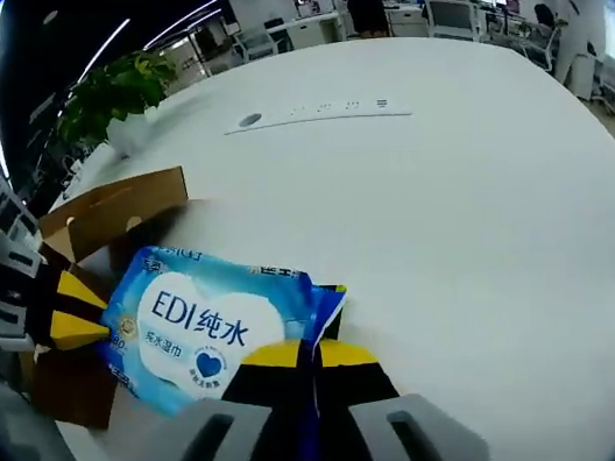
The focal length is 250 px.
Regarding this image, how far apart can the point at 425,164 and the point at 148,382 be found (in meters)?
0.28

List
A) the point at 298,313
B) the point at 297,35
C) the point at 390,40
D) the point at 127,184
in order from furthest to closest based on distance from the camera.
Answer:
the point at 297,35, the point at 390,40, the point at 127,184, the point at 298,313

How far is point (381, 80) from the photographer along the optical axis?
353mm

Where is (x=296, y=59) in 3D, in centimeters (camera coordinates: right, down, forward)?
(-3.3, -50.6, 60.0)

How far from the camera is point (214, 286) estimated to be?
0.14 m

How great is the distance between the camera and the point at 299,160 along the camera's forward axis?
263 mm

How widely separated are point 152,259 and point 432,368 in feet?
0.69

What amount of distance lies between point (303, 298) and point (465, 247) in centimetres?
11.9

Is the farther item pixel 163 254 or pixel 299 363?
pixel 163 254

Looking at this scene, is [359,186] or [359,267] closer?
[359,267]

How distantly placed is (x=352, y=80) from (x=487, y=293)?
1.320 ft

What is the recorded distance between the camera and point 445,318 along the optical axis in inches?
5.00

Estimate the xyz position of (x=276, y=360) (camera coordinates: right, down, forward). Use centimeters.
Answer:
(-1.2, 5.1, 8.6)

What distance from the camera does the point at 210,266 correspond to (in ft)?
0.50

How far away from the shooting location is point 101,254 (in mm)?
281

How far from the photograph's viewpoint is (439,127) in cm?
23.6

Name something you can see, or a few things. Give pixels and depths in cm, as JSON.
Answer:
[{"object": "pack", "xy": [209, 325], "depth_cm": 12.8}, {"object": "potted plant", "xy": [121, 85], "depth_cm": 38.4}, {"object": "box", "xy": [110, 213], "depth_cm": 16.3}, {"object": "small round inset", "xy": [252, 120], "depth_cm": 37.5}, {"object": "round white table", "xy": [494, 191], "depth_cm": 16.7}]

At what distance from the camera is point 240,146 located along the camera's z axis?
0.33m
